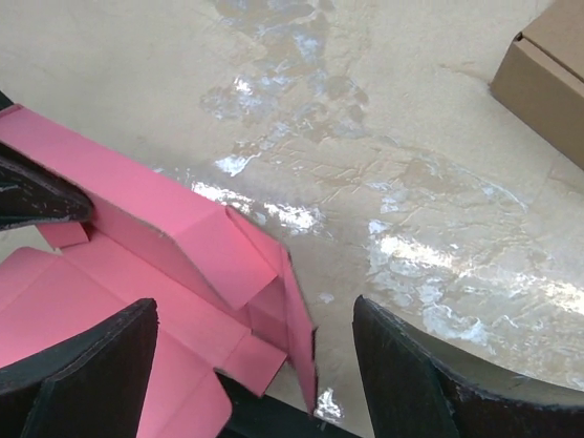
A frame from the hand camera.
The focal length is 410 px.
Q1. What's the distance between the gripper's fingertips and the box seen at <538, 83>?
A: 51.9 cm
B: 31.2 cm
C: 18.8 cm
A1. C

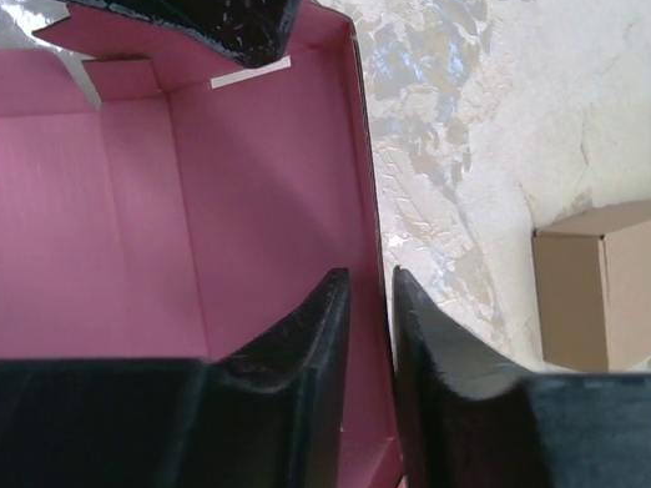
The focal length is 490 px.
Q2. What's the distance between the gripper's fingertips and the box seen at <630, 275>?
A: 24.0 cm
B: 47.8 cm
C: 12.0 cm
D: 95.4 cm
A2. A

